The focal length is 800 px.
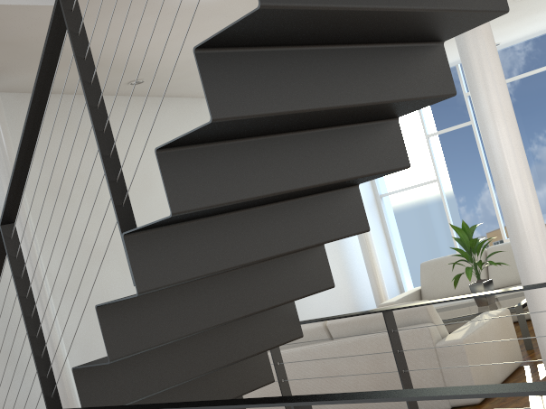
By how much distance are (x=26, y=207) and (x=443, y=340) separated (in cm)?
245

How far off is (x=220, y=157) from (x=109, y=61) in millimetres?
3220

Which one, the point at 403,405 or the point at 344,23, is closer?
the point at 344,23

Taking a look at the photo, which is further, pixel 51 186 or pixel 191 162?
pixel 51 186

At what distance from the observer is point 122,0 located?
4061mm

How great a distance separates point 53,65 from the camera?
7.72ft

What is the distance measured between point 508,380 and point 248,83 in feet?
9.82

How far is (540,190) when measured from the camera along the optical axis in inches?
317

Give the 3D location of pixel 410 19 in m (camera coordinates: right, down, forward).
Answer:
(0.35, -0.47, 2.00)

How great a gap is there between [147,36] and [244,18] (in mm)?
3232

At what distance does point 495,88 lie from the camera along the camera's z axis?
3.07 meters

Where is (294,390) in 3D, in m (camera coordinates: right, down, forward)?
(0.12, 1.04, 4.50)

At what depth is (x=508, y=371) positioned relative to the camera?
4.28 m

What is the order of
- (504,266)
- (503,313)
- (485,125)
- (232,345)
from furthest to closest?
(504,266) > (503,313) > (485,125) > (232,345)

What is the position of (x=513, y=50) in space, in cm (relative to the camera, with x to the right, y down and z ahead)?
(247, -159, 806)

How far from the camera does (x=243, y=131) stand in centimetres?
203

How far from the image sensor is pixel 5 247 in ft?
8.91

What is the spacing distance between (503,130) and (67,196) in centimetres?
325

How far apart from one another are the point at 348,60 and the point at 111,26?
103 inches

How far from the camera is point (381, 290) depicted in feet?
26.2

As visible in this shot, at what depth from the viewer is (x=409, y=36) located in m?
2.20

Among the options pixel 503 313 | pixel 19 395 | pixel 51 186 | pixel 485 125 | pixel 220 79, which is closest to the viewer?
pixel 220 79

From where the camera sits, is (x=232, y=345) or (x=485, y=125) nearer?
(x=232, y=345)
